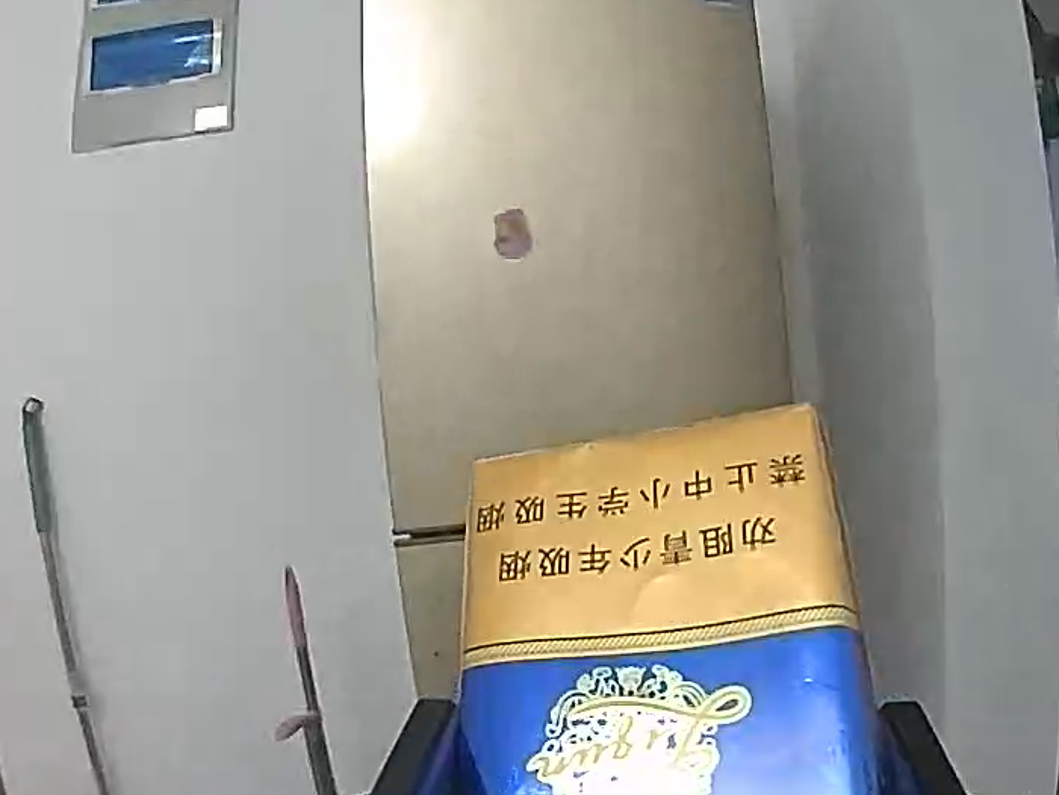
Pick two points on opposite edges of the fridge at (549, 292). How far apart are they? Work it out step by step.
Real size ≈ 50.8 cm
Opposite edges: (375, 308), (779, 273)
Apparent size = √((779 − 375)² + (308 − 273)²) = 406 px
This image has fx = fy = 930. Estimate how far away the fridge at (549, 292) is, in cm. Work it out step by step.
Depth = focal length × real size ÷ apparent size = 930 × 50.8 ÷ 406 = 116.4 cm
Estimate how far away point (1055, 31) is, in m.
1.789
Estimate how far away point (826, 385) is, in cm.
171.3
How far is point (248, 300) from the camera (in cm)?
148.8
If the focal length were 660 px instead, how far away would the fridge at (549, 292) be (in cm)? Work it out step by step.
Depth = focal length × real size ÷ apparent size = 660 × 50.8 ÷ 406 = 82.6 cm
